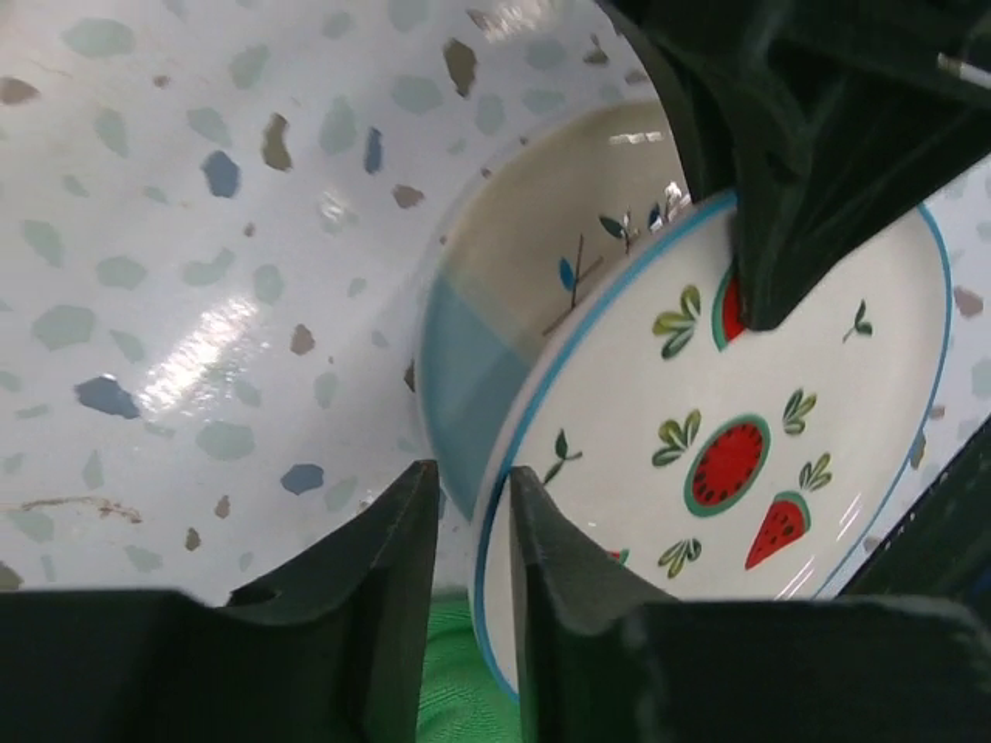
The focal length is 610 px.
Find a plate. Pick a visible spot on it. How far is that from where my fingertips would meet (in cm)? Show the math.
Where the fingertips would meet: pixel (471, 476), depth ≈ 14.8 cm
Plate: pixel (552, 217), depth ≈ 23.5 cm
Ahead = object depth − fingertip depth = 23.5 − 14.8 = 8.7 cm
Right of the fingertips ≈ 2.6 cm
Down from the fingertips ≈ -8.6 cm
Straight-line distance = √(ahead² + right² + down²) = √(8.7² + 2.6² + (-8.6)²) = 12.5 cm
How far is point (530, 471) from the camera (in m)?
0.136
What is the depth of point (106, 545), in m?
0.219
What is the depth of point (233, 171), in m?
0.212
